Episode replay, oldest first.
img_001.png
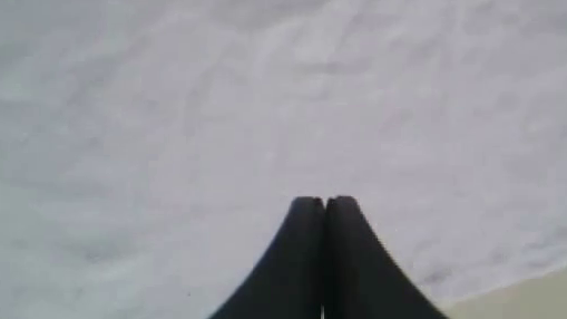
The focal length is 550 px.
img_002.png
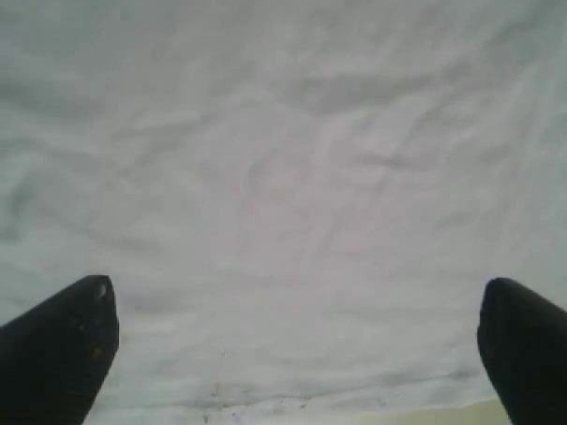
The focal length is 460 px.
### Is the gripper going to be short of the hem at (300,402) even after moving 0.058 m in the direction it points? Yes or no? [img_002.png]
yes

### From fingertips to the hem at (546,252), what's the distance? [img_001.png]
0.238 m

